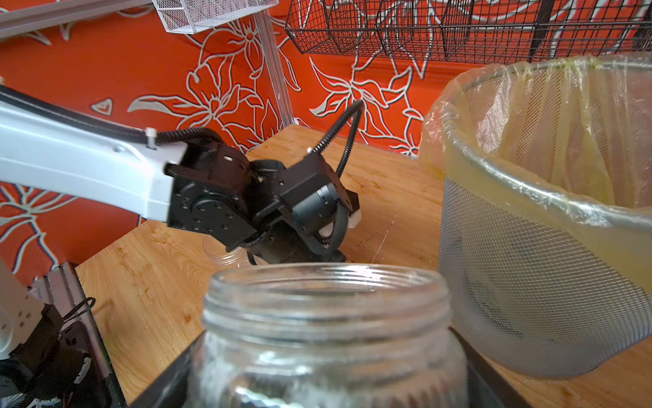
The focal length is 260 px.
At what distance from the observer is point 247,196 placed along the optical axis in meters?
0.26

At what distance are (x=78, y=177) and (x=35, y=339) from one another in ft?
1.01

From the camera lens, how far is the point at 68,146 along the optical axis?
0.670 ft

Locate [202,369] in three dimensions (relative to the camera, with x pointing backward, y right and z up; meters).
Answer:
(-0.065, -0.030, -0.038)

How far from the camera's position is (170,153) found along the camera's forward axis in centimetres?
23.3

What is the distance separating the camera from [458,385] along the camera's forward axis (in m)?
0.07

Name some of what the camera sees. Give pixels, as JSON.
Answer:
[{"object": "open squat jar", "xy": [327, 329]}]

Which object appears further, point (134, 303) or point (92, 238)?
point (92, 238)

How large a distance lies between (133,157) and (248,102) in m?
0.71

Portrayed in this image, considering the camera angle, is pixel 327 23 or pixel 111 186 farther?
pixel 327 23

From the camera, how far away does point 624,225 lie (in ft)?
0.47

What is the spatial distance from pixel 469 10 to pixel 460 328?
0.51 metres

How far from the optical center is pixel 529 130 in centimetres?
34.1

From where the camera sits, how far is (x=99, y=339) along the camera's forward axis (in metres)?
0.47

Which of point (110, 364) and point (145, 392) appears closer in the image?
point (145, 392)

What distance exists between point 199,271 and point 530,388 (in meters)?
0.57

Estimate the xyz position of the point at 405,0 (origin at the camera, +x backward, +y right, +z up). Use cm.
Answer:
(-51.1, 16.2, 38.7)

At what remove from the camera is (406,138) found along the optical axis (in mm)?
705
